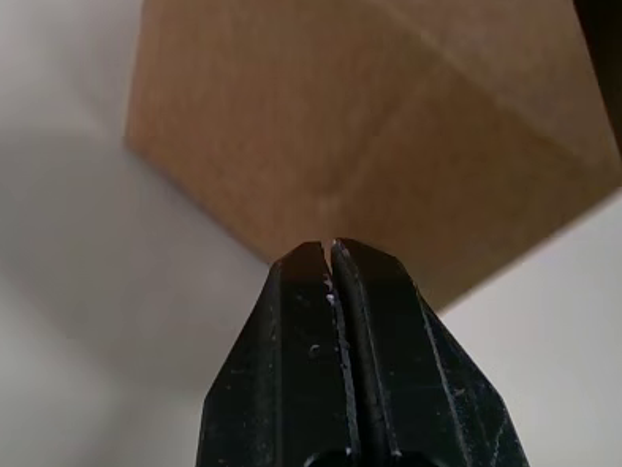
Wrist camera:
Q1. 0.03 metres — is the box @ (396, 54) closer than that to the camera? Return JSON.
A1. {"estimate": false}

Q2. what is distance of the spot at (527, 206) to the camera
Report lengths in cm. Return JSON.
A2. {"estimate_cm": 8.1}

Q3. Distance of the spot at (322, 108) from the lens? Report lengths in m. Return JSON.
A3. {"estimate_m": 0.085}

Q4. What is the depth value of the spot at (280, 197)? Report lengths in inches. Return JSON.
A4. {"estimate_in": 4.1}

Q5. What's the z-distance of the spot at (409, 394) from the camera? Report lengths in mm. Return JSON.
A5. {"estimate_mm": 62}

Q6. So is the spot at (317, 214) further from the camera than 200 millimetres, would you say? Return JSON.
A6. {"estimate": false}

